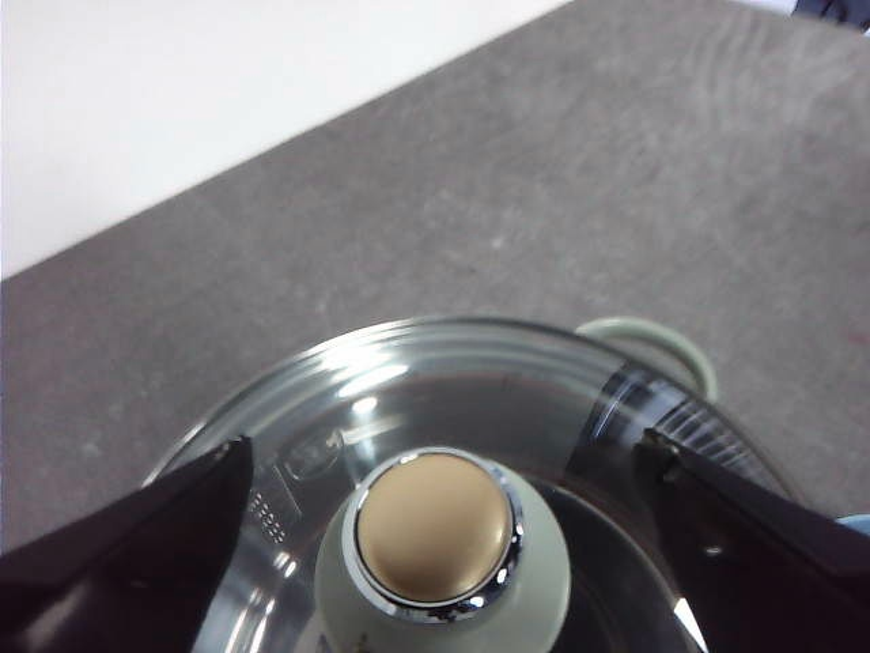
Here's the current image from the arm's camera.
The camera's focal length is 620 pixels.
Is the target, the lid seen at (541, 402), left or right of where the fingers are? right
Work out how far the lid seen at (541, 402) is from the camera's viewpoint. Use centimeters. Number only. 27.7
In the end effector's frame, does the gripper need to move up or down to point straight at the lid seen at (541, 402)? down
